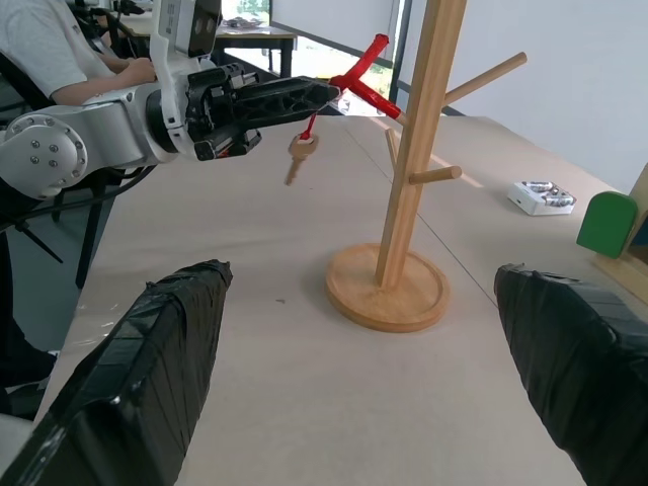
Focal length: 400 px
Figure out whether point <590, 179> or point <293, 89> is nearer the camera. I'd say point <293, 89>.
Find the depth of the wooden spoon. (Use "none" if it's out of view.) none
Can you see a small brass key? Yes
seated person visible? Yes
